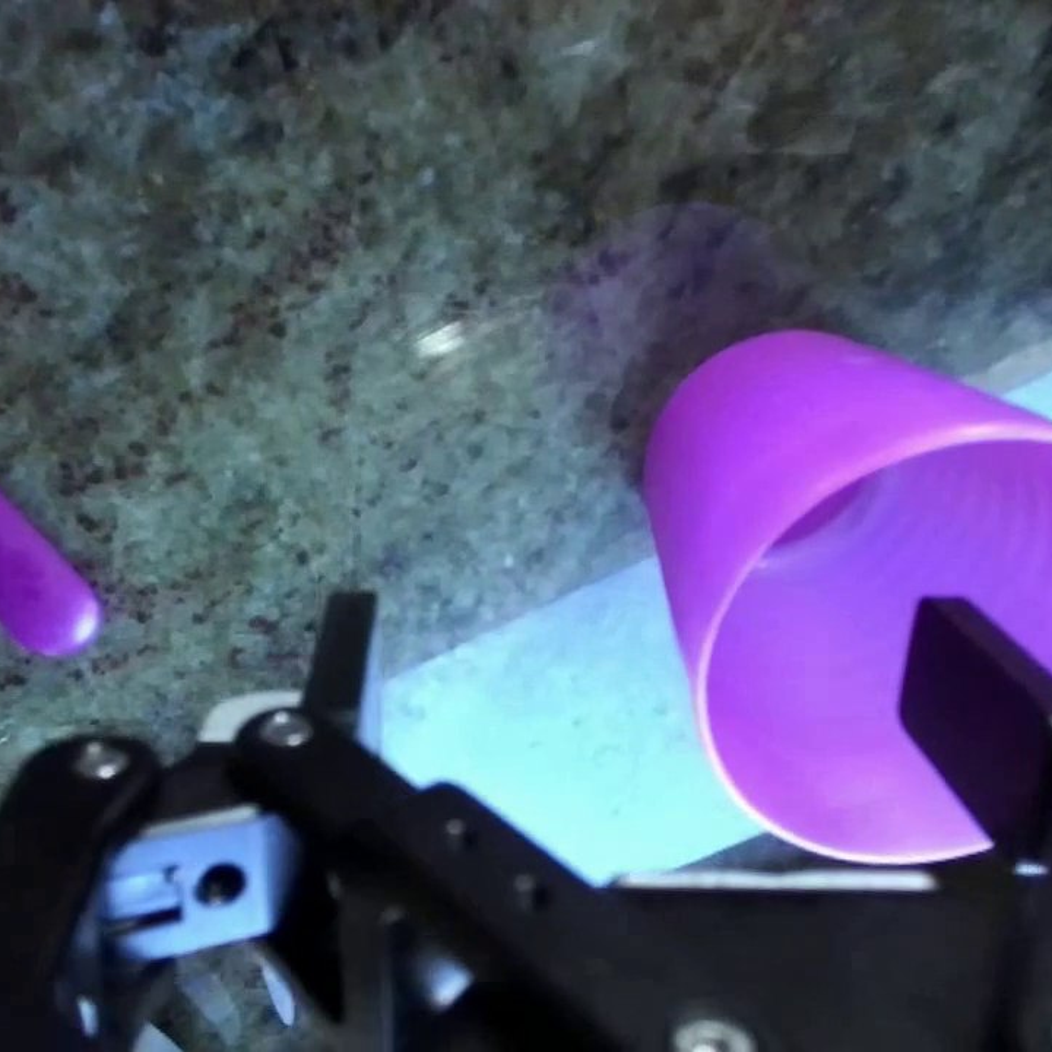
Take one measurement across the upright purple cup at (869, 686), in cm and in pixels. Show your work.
Real span ≈ 7.7 cm
Opposite edges: (805, 848), (986, 394)
Apparent span = sqrt((986 - 805)^2 + (848 - 394)^2) = 489 px
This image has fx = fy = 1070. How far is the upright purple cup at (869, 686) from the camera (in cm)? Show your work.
Depth = focal length * real span / apparent span = 1070 * 7.7 / 489 = 16.8 cm
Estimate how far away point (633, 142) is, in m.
0.204
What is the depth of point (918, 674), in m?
0.156
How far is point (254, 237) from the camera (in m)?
0.209
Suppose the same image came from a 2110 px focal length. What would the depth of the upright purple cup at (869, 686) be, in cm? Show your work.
Depth = focal length * real span / apparent span = 2110 * 7.7 / 489 = 33.2 cm
